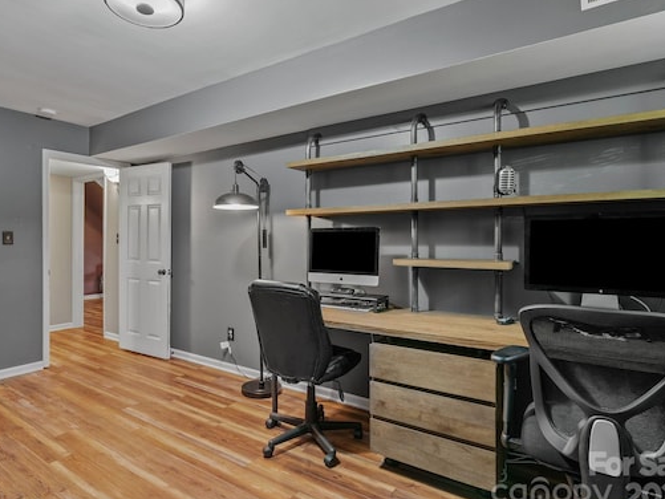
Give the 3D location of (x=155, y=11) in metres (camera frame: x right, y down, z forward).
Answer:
(-0.84, -1.13, 1.86)

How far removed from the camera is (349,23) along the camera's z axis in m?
2.28

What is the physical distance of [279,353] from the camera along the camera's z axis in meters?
2.32

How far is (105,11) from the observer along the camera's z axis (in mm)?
2069

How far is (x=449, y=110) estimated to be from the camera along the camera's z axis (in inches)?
108

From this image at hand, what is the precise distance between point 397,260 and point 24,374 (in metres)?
3.55

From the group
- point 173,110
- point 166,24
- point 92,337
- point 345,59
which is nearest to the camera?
point 166,24

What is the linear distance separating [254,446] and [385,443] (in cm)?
79

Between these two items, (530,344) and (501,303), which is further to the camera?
(501,303)

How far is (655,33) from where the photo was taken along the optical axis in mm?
1905

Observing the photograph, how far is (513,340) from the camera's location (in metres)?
1.98

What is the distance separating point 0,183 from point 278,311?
310cm

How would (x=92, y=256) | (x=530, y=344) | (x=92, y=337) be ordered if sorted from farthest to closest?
(x=92, y=256)
(x=92, y=337)
(x=530, y=344)

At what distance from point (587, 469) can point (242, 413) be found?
214 centimetres

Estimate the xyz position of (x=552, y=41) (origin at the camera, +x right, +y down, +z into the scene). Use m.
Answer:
(1.00, -0.95, 1.94)

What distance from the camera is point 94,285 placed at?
7.72m

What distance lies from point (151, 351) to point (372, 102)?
3313 mm

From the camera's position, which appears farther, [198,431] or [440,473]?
[198,431]

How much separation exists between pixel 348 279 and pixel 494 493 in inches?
56.0

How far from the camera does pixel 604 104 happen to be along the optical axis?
2.31m

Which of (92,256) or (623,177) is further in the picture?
(92,256)

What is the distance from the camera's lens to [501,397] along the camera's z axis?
1.94m

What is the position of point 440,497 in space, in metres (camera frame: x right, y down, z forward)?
(0.51, 1.19, 2.03)
